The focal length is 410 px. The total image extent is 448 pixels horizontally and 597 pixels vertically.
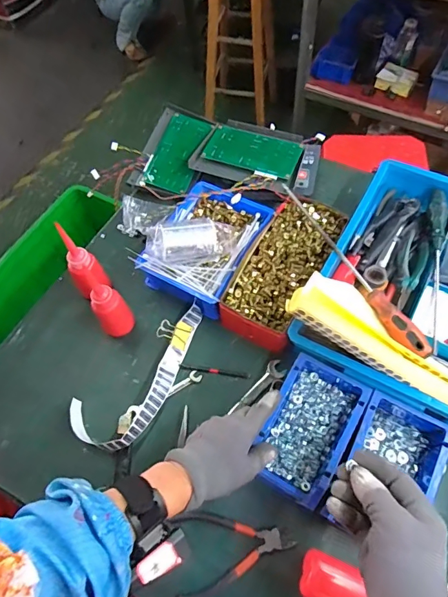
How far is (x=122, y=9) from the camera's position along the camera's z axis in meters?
2.102

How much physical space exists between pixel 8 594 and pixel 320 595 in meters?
0.325

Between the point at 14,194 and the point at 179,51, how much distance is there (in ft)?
3.407

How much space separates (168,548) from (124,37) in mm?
2460

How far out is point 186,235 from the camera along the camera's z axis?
1.981 feet

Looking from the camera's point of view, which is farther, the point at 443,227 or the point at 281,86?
the point at 281,86

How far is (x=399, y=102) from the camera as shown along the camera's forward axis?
1443 millimetres

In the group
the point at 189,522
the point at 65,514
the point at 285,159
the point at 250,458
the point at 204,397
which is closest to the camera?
the point at 65,514

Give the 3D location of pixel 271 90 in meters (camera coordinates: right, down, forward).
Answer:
(0.224, -0.982, 1.925)

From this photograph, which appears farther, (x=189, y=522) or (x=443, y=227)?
(x=443, y=227)

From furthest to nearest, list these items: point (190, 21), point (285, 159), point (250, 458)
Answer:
point (190, 21), point (285, 159), point (250, 458)

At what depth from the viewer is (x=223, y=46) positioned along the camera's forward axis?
71.41 inches

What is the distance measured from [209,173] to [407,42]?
1.156 m

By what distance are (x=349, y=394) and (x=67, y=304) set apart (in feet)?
1.491

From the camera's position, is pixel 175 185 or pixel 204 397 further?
pixel 175 185

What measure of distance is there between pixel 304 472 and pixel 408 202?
446 mm

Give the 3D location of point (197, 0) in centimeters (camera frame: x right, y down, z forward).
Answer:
(-11.5, -131.0, 179.5)

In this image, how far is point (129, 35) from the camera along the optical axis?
2176 mm

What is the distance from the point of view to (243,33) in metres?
1.886

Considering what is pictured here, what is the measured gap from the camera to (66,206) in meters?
1.287

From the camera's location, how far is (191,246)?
605 mm

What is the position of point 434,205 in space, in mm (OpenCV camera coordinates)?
(328, -146, 638)

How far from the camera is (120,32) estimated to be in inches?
85.06
